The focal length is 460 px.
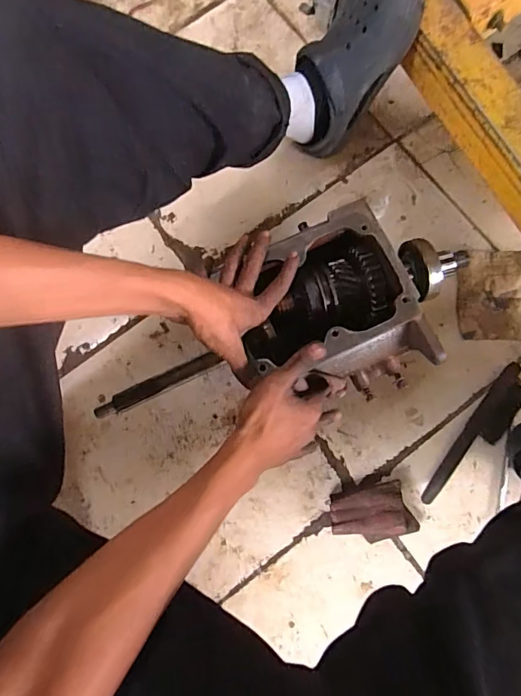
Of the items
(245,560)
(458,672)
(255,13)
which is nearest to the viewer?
(458,672)

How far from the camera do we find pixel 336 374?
51.3 centimetres

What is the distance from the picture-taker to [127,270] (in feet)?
1.208

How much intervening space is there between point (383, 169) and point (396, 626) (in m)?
0.646

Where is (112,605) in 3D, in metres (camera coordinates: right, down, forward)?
(-0.099, 0.174, 0.320)

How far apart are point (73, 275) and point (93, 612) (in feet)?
0.773

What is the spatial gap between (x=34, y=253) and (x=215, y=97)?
26.9 cm

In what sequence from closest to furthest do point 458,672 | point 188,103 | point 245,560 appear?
point 458,672 → point 188,103 → point 245,560

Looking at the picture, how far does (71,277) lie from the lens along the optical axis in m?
0.348

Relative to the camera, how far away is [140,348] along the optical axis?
71.8 centimetres

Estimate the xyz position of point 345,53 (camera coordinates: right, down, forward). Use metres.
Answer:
(0.115, -0.391, 0.591)

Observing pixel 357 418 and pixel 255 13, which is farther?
pixel 255 13

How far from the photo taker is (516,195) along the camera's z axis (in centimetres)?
56.6

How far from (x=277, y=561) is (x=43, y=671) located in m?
0.401

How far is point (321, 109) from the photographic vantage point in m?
0.652

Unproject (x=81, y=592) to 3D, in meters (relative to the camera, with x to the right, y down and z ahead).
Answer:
(-0.122, 0.169, 0.328)

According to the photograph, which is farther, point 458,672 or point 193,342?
point 193,342

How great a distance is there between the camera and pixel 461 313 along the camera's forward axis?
0.680 metres

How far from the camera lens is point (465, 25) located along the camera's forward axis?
0.586m

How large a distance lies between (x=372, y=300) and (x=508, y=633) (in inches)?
13.07

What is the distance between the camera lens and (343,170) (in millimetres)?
738

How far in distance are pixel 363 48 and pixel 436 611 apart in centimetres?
65.1

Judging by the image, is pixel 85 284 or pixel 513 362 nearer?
pixel 85 284
